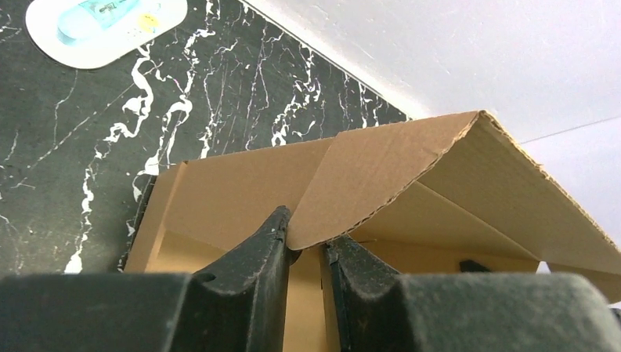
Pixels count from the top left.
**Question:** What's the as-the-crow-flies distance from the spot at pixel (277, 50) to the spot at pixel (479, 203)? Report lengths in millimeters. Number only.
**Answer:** 371

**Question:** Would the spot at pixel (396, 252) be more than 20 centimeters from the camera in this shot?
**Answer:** yes

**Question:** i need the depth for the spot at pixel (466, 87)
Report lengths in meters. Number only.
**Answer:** 0.613

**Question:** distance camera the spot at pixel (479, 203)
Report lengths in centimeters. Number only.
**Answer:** 17.7

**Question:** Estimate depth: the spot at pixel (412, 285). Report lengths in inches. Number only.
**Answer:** 1.3

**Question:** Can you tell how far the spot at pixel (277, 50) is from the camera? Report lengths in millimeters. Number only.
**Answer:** 467

